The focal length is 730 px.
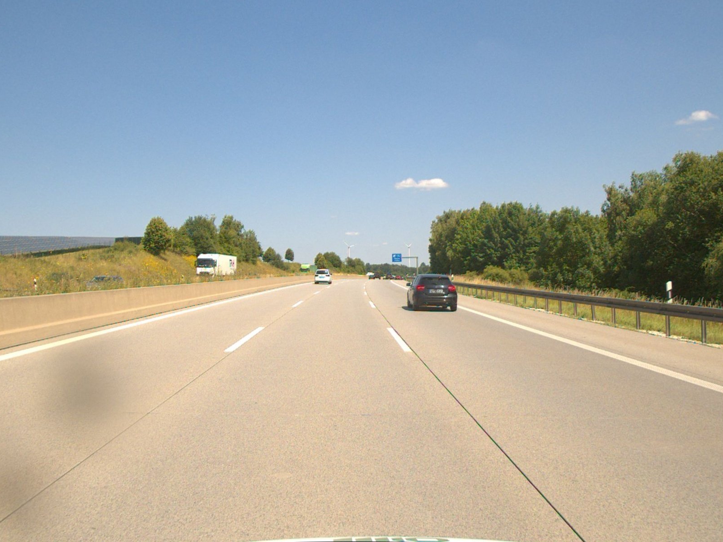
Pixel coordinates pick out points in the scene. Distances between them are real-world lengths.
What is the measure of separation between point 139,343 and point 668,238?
39737 mm

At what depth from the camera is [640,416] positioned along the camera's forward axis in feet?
26.4

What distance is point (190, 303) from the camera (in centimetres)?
3041

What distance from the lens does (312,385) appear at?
9.77 meters

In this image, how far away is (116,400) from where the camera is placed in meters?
8.47

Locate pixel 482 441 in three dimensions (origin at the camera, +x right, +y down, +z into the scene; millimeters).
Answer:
(1100, 1479, 6677)

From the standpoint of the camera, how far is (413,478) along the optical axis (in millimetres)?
5452

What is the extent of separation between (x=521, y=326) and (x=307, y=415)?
14.4 m

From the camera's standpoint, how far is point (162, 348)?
46.5 ft

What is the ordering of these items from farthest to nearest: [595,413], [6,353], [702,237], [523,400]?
[702,237] > [6,353] > [523,400] > [595,413]

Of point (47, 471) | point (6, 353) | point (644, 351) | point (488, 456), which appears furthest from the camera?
point (644, 351)

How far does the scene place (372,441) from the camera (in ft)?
21.6

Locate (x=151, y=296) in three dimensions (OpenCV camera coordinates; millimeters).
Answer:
(-7143, 846, 24683)

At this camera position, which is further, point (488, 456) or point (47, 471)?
point (488, 456)

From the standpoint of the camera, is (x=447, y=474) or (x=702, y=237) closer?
(x=447, y=474)

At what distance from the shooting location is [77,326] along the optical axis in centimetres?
1748

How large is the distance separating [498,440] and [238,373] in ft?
16.9

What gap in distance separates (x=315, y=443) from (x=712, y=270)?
3832cm

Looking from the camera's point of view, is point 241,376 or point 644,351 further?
point 644,351

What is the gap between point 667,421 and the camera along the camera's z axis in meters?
7.70

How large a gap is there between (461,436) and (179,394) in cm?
382

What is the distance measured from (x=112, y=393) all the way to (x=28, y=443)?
8.04 feet

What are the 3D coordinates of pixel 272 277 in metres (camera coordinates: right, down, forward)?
(-7.61, 0.50, 62.36)
